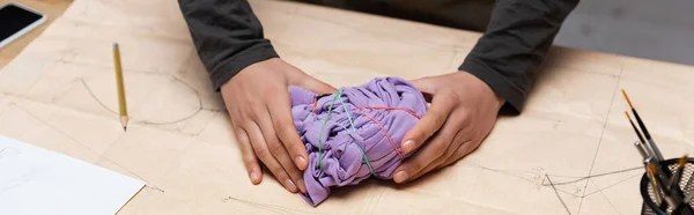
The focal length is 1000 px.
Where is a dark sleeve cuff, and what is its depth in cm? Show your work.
Pixel: (241, 62)
Opposite edges: (211, 79), (272, 46)
Span in pixels = sqrt((272 - 211)**2 + (79 - 46)**2) = 69 px
True span ~ 9.8 cm
Depth = focal length * true span / span in pixels = 1000 * 9.8 / 69 = 142.0 cm
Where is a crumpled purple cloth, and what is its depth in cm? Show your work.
Pixel: (361, 134)
Opposite edges: (304, 171), (416, 89)
Span in pixels = sqrt((416 - 304)**2 + (171 - 89)**2) = 139 px
True span ~ 17.5 cm
Depth = focal length * true span / span in pixels = 1000 * 17.5 / 139 = 125.9 cm
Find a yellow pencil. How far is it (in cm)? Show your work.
Pixel: (120, 87)
Opposite edges: (115, 43), (125, 130)
Span in pixels = sqrt((125 - 115)**2 + (130 - 43)**2) = 88 px
True span ~ 12.4 cm
Depth = focal length * true span / span in pixels = 1000 * 12.4 / 88 = 140.9 cm
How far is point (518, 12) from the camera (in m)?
1.390
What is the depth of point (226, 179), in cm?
131.2
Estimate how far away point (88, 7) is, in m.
1.656
